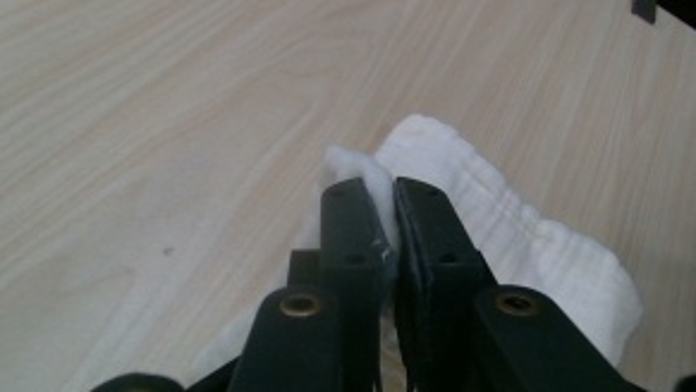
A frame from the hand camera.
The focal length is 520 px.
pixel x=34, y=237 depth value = 0.175 metres
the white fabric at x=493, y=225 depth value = 0.221 metres
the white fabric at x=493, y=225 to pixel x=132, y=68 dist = 0.171 metres
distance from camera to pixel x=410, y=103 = 0.272 metres
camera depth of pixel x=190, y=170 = 0.209 metres
